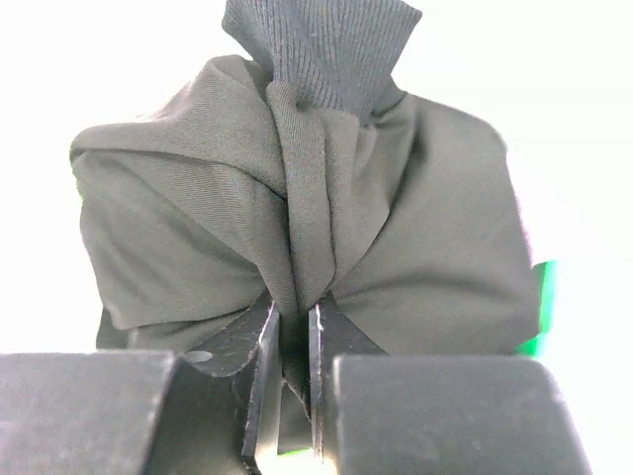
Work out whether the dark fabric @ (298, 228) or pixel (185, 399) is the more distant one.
The dark fabric @ (298, 228).
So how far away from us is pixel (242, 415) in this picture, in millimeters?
Around 62 mm.
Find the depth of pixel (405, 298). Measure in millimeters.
Around 179 mm.
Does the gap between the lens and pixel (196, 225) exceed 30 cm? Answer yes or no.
No.
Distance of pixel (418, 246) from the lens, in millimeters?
Around 179 mm.
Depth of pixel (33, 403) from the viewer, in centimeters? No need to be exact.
Around 3 cm.
